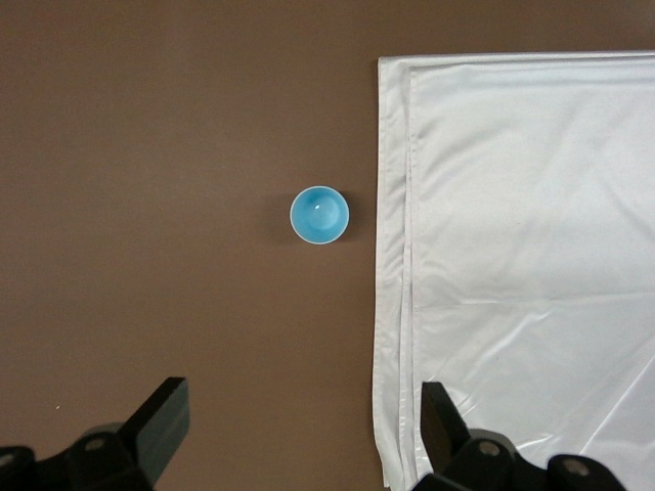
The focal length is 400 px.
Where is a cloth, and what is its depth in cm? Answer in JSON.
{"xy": [515, 256], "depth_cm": 60.1}
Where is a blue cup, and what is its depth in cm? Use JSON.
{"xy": [319, 214], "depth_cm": 60.2}
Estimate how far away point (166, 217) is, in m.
0.609
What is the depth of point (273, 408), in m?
0.643
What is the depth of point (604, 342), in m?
0.614
